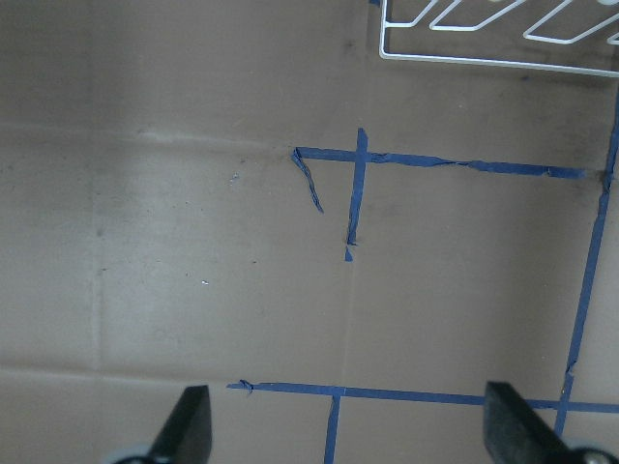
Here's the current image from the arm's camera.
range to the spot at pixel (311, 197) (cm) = 43.3
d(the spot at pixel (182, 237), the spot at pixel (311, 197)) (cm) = 13.2
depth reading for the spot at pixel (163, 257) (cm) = 44.2
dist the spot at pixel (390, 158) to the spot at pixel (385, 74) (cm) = 7.6
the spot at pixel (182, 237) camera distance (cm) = 43.8
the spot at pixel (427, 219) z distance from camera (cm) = 43.7
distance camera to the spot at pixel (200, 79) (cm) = 41.2
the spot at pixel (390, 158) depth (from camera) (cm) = 42.7
